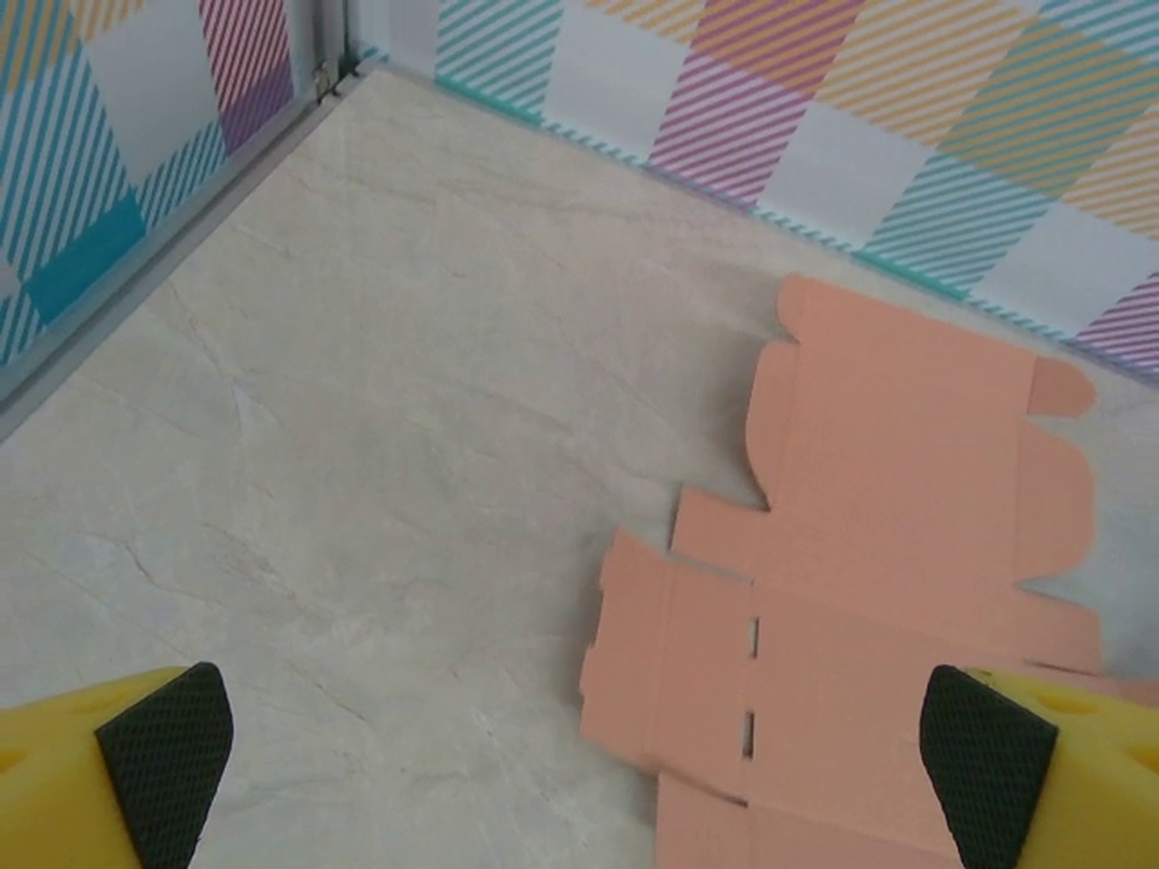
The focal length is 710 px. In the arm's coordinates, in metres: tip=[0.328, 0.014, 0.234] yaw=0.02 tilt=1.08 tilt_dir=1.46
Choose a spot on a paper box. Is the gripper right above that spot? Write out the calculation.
Paper box: pixel (886, 598)
Where the gripper would land: (435, 853)
Error right in the picture: about 0.219 m
Error up in the picture: about 0.116 m
Picture right, in the arm's axes = (cos(yaw), sin(yaw)) = (cos(0.02), sin(0.02)) = (1.000, 0.020)
Picture up, in the arm's axes = (-sin(yaw), cos(yaw)) = (-0.020, 1.000)
Move = error right * picture right + error up * picture up = 0.219 * (1.000, 0.020) + 0.116 * (-0.020, 1.000) = (0.217, 0.120) m
New position = tip + move = (0.328, 0.014) + (0.217, 0.120) = (0.545, 0.134) m
Distance to move = sqrt(0.217^2 + 0.120^2) = 0.248 m
Lined up (within 0.02 m)? 0.248 >= 0.02, so no
